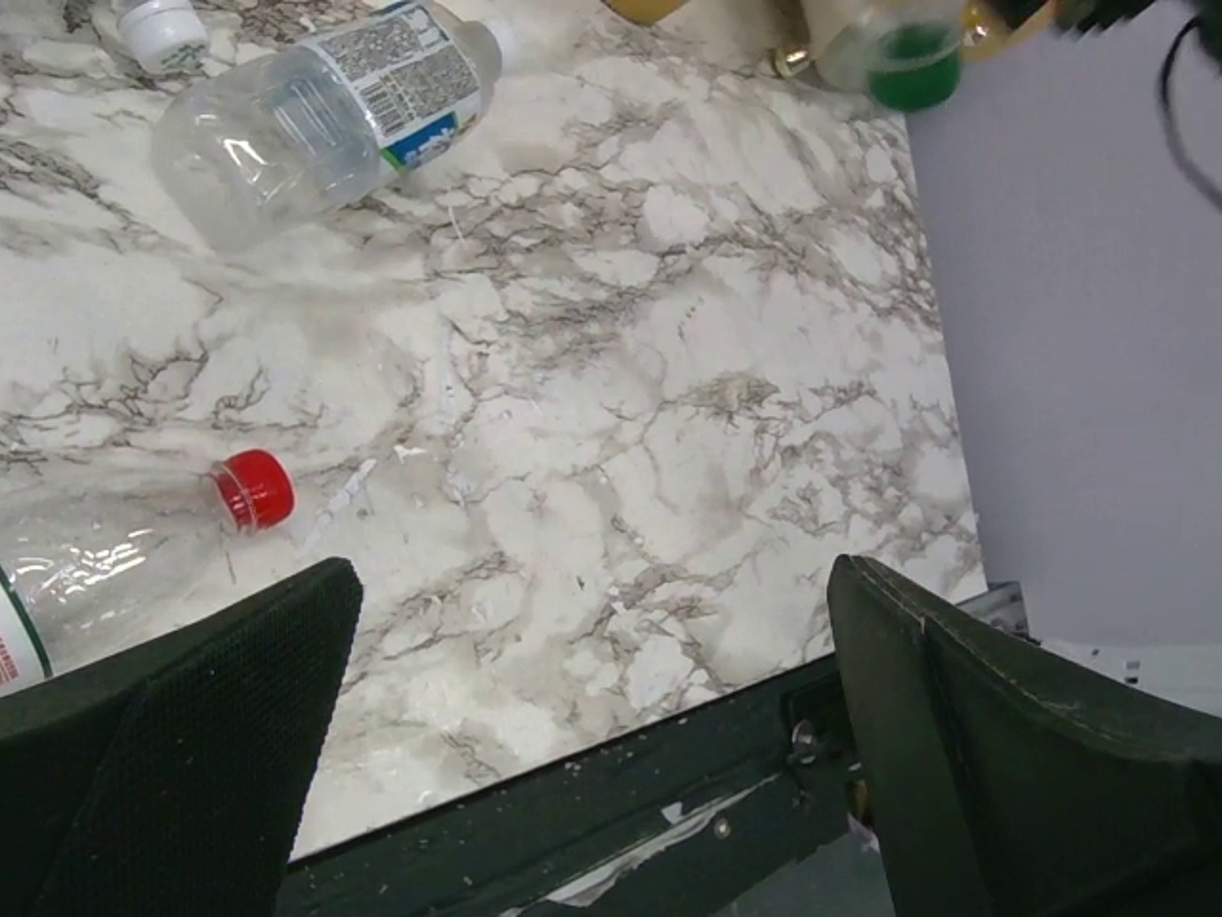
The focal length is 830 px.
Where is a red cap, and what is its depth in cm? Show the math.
Pixel: (251, 476)
Endpoints: (238, 453), (274, 525)
Size in pixels = sqrt((274 - 238)**2 + (525 - 453)**2) = 80 px
Physical size ~ 3.2 cm
Distance = focal length * physical size / size in pixels = 830 * 3.2 / 80 = 33.2 cm
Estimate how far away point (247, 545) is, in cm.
36.3
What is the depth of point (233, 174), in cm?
32.9
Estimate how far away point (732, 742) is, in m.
0.55
